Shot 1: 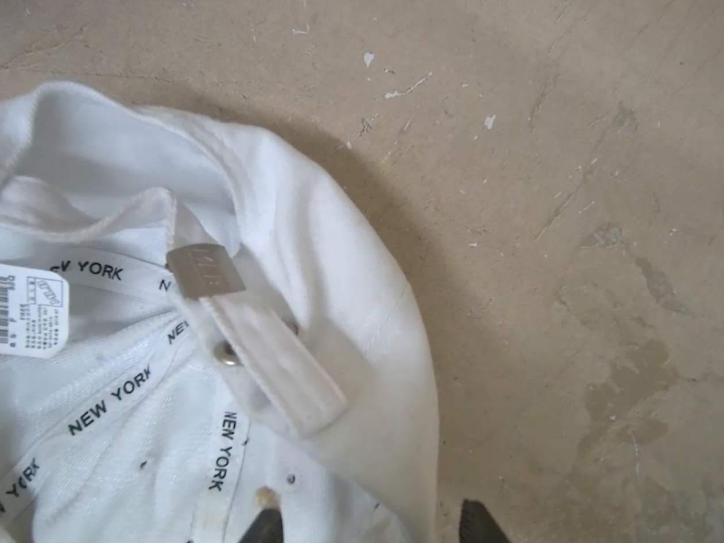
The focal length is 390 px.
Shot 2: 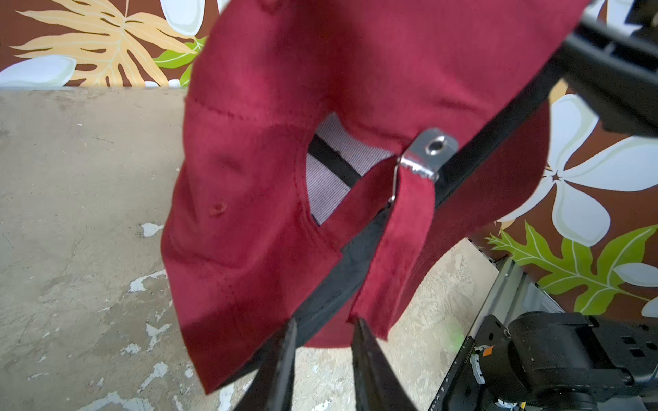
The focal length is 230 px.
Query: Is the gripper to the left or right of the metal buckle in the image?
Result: left
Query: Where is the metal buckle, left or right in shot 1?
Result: left
